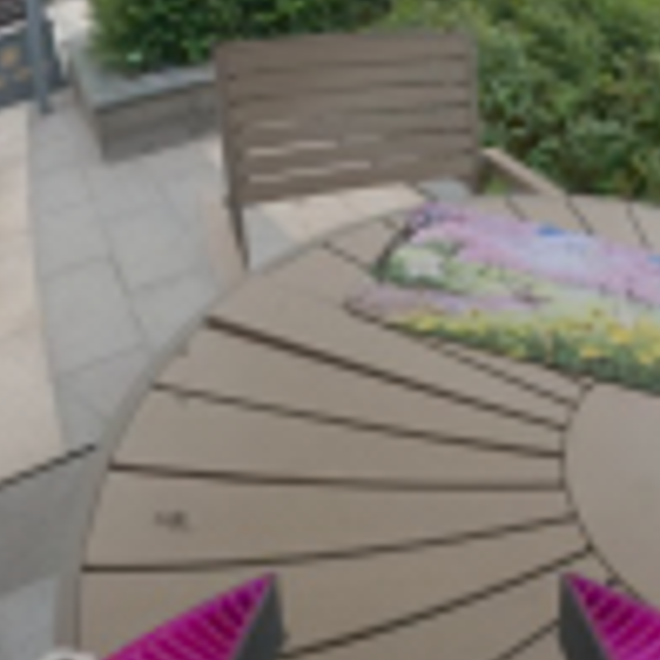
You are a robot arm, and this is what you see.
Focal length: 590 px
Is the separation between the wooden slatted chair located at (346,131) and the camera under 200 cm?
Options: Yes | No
Yes
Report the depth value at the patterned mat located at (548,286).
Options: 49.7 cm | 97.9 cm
49.7 cm
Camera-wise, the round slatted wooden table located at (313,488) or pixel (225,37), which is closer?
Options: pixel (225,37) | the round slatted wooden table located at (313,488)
the round slatted wooden table located at (313,488)
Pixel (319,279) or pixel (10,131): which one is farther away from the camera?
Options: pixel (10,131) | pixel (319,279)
pixel (10,131)
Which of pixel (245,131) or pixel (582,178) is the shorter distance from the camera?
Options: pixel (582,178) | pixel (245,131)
pixel (245,131)
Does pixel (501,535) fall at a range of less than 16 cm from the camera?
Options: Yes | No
No
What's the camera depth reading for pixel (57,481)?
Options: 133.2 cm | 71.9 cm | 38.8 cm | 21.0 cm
133.2 cm
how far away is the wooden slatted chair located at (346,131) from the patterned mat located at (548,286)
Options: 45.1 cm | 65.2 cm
65.2 cm
